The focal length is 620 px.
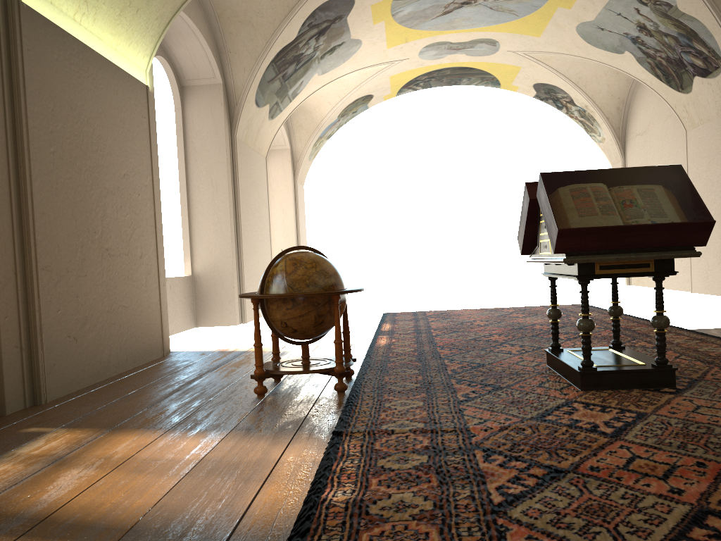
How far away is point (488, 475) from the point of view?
3.48 meters

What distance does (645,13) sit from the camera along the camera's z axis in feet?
45.8

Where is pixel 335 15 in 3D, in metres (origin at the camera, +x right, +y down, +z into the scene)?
(-0.56, -5.98, 13.98)

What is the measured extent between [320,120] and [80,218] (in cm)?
1463

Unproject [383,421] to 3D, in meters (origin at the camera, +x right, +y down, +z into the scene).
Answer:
(0.17, 1.05, 4.73)

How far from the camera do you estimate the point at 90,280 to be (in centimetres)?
724

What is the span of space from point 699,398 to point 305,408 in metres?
3.21

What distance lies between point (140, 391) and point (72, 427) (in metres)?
1.43

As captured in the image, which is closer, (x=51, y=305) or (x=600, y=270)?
(x=600, y=270)

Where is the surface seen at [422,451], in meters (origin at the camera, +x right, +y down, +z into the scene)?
(0.40, 1.07, 3.97)

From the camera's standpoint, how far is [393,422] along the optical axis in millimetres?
4710

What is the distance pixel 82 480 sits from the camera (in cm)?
380

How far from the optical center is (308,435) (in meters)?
4.55

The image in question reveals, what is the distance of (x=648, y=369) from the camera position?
536 cm

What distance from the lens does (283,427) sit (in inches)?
189

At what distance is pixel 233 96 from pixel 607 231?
10.5 metres

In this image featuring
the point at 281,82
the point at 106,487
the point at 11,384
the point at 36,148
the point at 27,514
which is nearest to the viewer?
the point at 27,514

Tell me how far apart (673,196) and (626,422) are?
208 cm

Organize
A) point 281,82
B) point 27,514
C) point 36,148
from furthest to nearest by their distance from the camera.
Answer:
point 281,82, point 36,148, point 27,514

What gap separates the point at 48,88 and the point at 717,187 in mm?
14265

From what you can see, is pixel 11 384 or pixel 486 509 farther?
pixel 11 384

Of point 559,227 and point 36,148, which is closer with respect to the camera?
point 559,227

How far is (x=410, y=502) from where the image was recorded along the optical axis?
314 centimetres
